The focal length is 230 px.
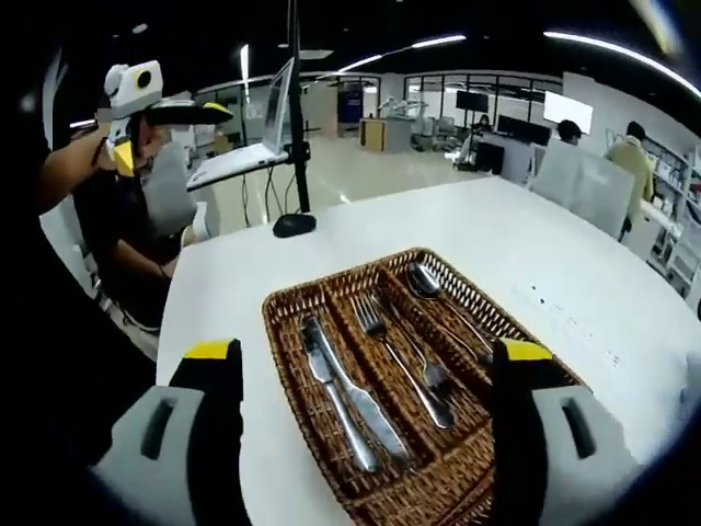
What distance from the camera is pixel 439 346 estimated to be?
242mm

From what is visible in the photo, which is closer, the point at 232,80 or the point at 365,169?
the point at 365,169

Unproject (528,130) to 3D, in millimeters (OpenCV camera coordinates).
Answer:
(3262, -2242, 3288)

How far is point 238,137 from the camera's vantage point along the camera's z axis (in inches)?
219.23

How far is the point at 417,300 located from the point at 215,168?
23.37 inches

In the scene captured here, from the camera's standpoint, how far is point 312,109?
5.61m

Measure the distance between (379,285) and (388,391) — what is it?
0.541 ft

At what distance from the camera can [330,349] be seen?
0.26m

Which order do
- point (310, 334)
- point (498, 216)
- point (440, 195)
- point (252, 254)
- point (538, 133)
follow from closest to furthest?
point (310, 334) < point (252, 254) < point (498, 216) < point (440, 195) < point (538, 133)

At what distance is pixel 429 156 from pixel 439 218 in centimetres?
477.0

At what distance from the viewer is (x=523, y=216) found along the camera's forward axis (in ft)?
1.86

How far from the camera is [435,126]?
4.93 m

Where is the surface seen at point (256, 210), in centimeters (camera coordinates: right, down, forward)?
(-124.2, -39.8, 251.1)

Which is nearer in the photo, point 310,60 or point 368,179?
point 368,179

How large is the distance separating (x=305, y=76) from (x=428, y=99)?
3.58 m

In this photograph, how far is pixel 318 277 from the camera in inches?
14.94

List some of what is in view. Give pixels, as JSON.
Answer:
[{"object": "white table", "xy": [570, 274]}]

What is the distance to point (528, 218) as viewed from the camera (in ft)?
1.83
